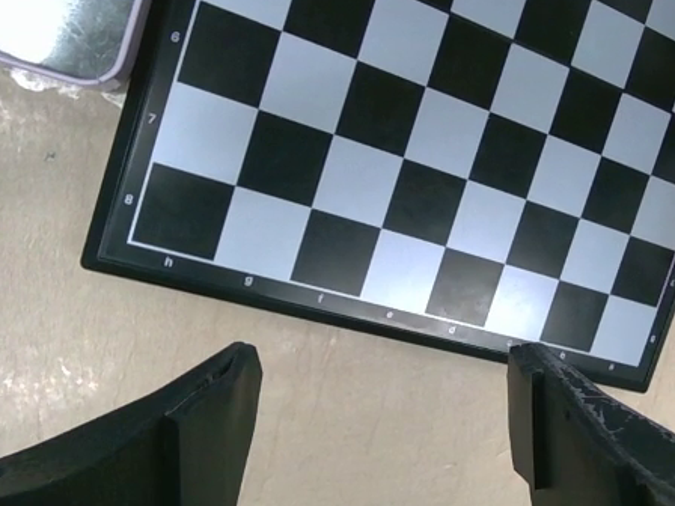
Relative to the camera, the spot at column 499, row 160 sits at a depth of 285 millimeters.
The vector from the spot at column 97, row 167 to the spot at column 510, row 258 has a length of 180 millimeters.
From the lens, the spot at column 510, row 258 is about 296 millimeters away.
The spot at column 499, row 160 and the spot at column 65, row 77 sit about 173 millimeters from each other.
